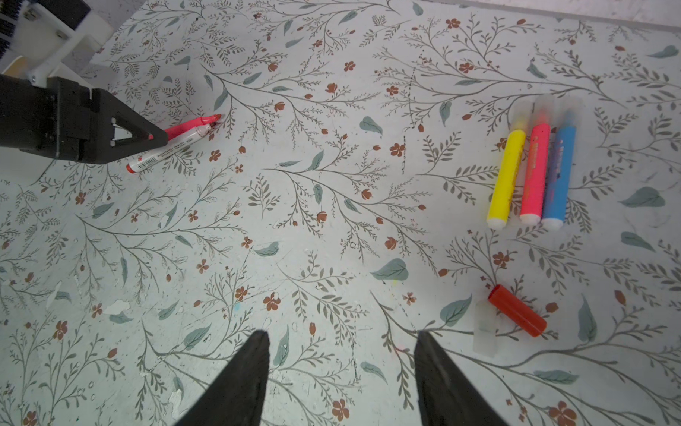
Operator: How far off is the point at (471, 201) from the point at (193, 193)?
1) 68 mm
2) 31 mm
3) 148 mm
4) 322 mm
Robot: 4
Operator: Taking 200 mm as the threshold, is the point at (463, 96) beyond it from the camera?
1) No
2) Yes
Robot: 2
Operator: Depth-wise, the point at (317, 190) or the point at (471, 201): which comes first?
1) the point at (317, 190)
2) the point at (471, 201)
Robot: 2
Operator: What's the distance from my viewpoint to the point at (193, 193)?
1) 316 mm
2) 147 mm
Robot: 1
Operator: At what distance from the camera does the point at (69, 323) appear?
1) 156 mm
2) 84 mm
3) 290 mm
4) 45 mm
Robot: 3
